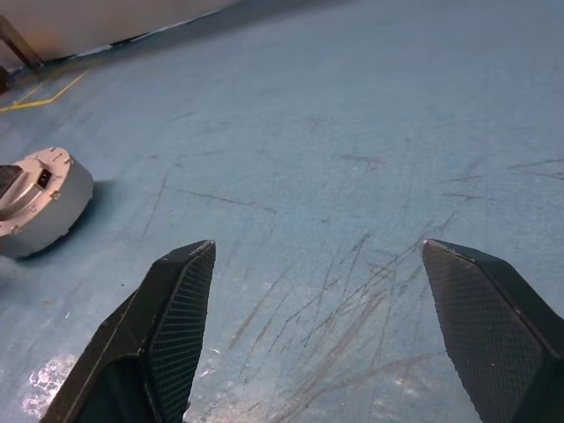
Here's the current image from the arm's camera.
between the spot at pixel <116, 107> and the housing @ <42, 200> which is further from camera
The spot at pixel <116, 107>

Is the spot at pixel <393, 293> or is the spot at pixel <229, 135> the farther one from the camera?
The spot at pixel <229, 135>

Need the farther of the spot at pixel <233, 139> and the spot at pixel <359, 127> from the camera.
The spot at pixel <233, 139>

